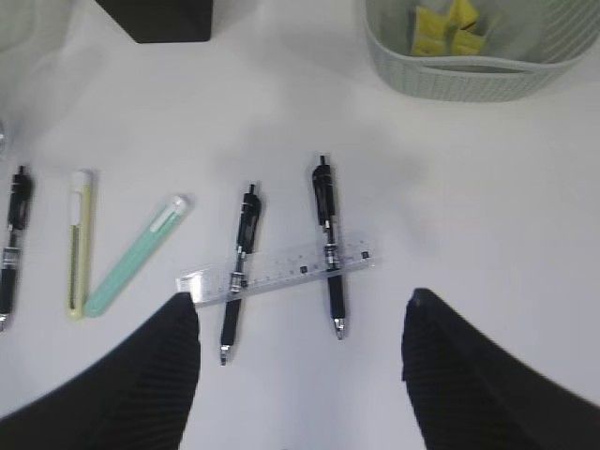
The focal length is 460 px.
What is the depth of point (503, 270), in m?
0.349
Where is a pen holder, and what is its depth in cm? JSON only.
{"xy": [151, 21], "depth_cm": 39.4}
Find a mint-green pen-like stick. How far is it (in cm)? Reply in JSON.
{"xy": [163, 224], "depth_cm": 38.8}
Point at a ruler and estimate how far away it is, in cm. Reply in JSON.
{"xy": [301, 264], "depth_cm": 36.4}
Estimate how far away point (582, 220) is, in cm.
34.6
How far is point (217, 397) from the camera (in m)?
0.368
